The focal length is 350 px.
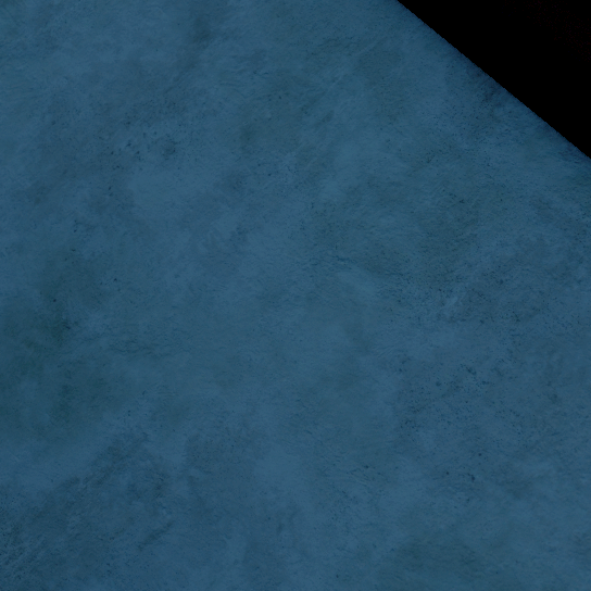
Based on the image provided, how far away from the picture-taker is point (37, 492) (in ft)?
3.46

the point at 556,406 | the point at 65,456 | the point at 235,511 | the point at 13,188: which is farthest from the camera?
the point at 13,188

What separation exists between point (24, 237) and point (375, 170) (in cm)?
115

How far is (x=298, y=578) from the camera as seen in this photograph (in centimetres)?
93

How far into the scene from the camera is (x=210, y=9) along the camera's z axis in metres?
1.12

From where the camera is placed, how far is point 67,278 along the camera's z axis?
43.4 inches

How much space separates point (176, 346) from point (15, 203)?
756mm

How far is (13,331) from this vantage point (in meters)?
1.11

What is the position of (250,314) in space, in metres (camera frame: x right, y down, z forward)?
(-0.13, 0.05, 1.01)

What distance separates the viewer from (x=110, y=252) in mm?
1091

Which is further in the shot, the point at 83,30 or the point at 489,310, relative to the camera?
the point at 83,30

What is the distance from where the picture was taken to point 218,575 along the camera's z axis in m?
0.96

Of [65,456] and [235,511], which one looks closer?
[235,511]

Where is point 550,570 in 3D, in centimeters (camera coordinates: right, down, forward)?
(61, 65, 86)

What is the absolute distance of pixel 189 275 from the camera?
3.44ft

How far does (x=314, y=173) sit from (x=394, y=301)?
1.45 feet

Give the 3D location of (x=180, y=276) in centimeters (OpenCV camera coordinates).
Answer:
(-35, -6, 105)

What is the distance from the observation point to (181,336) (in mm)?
1034

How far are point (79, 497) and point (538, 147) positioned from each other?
163 cm

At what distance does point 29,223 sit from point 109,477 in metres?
0.84

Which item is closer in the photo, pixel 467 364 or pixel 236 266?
pixel 467 364

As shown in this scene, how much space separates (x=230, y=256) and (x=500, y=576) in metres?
1.06

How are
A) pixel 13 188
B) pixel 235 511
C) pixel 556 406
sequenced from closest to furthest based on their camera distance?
pixel 556 406, pixel 235 511, pixel 13 188
